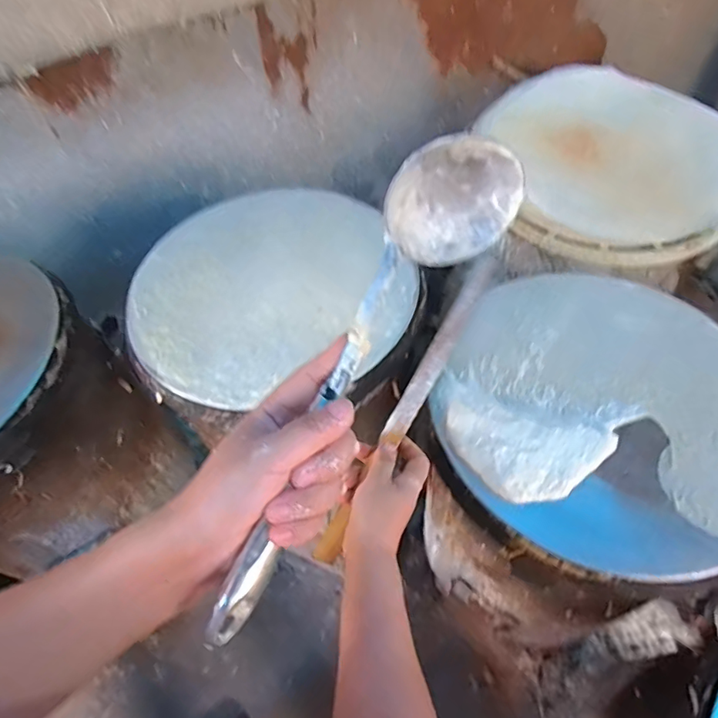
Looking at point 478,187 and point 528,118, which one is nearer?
point 478,187

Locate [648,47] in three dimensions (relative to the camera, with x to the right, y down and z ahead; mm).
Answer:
(627, -676, 1130)

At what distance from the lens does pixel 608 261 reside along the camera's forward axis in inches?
28.82

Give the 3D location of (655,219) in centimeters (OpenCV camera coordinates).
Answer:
(41.7, -19.6, 73.5)

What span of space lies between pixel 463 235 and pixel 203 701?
1256 millimetres

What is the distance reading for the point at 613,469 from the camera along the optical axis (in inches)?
20.55

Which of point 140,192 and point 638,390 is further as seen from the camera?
point 140,192

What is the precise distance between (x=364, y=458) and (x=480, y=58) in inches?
34.08

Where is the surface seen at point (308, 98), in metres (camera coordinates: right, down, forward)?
(-0.094, -0.486, 0.975)

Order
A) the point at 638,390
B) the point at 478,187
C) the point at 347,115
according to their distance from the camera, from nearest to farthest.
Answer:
1. the point at 478,187
2. the point at 638,390
3. the point at 347,115

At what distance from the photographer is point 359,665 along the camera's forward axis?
1.269 ft

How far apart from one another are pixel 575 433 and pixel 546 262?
325mm

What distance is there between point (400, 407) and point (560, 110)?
0.591 metres

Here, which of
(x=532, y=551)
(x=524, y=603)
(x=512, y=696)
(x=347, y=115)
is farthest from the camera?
(x=512, y=696)

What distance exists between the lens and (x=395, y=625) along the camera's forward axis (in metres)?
0.395

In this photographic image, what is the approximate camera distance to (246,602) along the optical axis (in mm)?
279

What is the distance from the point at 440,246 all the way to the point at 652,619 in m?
1.076

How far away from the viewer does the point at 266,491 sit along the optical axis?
278mm

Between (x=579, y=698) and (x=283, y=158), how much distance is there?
105.5cm

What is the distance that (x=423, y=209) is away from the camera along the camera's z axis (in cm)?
36.1

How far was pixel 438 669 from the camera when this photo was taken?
1.213 m

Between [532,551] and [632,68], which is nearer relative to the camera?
[532,551]

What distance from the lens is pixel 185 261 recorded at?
2.292 ft
